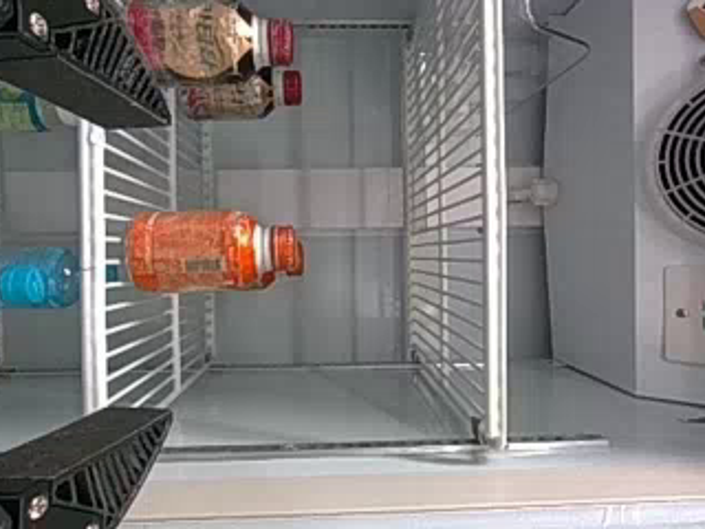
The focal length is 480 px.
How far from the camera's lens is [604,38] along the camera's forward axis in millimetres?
535

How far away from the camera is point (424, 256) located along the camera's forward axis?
0.649 meters

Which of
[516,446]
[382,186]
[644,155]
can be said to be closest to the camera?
[516,446]

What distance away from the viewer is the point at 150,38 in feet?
1.201

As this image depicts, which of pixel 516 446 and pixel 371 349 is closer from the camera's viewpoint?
pixel 516 446

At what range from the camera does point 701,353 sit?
0.469 meters

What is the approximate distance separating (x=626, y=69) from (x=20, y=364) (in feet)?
2.671

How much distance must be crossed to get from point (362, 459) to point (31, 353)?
51.5 cm

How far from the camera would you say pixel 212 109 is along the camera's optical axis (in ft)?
1.683

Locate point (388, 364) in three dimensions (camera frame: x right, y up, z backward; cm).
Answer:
(4.9, -13.6, -64.9)

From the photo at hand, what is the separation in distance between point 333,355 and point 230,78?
1.335 feet

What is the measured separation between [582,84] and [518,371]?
1.188 feet

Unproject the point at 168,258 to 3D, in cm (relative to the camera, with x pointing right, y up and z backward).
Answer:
(-14.1, 0.4, -36.3)

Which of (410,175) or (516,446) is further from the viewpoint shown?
(410,175)

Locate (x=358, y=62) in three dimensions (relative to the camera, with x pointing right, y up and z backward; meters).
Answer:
(0.007, 0.284, -0.670)

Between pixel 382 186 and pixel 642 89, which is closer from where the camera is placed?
pixel 642 89

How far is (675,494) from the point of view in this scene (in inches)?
11.88

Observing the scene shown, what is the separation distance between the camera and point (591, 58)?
0.562 metres

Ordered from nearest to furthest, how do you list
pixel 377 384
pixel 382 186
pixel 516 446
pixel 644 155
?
pixel 516 446, pixel 644 155, pixel 377 384, pixel 382 186

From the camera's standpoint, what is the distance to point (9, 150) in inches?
25.01

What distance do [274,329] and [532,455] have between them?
0.396 meters

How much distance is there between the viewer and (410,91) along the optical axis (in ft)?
2.144

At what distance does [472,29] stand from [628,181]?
240 millimetres
